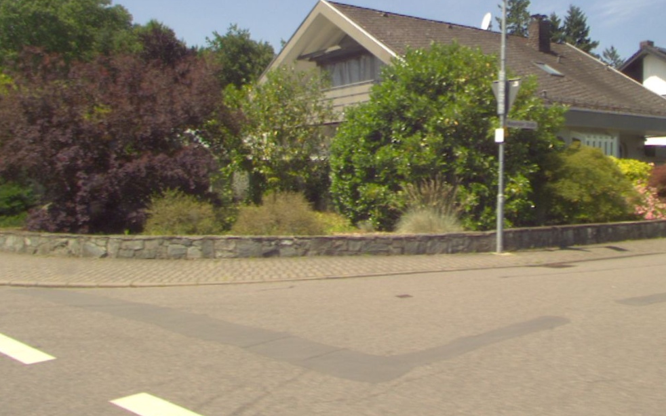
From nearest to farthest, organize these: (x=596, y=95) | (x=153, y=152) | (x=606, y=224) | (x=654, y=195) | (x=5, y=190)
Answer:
1. (x=606, y=224)
2. (x=153, y=152)
3. (x=654, y=195)
4. (x=5, y=190)
5. (x=596, y=95)

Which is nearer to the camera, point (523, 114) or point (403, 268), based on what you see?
point (403, 268)

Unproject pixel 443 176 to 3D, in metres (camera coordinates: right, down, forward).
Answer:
(2.55, -0.69, 15.05)

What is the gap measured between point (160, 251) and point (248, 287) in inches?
141

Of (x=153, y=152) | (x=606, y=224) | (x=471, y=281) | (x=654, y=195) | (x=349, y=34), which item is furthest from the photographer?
(x=349, y=34)

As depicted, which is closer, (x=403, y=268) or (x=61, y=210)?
(x=403, y=268)

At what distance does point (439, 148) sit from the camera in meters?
14.9

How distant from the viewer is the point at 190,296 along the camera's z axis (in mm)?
8919

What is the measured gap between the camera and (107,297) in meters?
9.04

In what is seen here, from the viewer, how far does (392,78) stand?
1780cm

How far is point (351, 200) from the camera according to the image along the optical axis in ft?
57.2

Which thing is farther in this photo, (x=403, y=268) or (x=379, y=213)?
(x=379, y=213)

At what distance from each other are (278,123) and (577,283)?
13.0 metres

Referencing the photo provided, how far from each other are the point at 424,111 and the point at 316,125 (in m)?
6.80

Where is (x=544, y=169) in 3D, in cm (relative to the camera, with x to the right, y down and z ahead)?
(509, -90, 1553)

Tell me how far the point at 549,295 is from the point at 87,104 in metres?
12.3

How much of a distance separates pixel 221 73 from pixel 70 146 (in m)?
4.23

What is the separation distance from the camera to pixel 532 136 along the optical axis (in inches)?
604

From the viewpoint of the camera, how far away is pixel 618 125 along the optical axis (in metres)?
21.9

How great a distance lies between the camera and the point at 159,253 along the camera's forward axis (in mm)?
12882

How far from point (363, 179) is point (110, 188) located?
5784 millimetres

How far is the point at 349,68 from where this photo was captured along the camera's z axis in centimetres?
2485

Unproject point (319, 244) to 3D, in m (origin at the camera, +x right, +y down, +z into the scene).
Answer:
(-0.23, 0.65, 12.59)
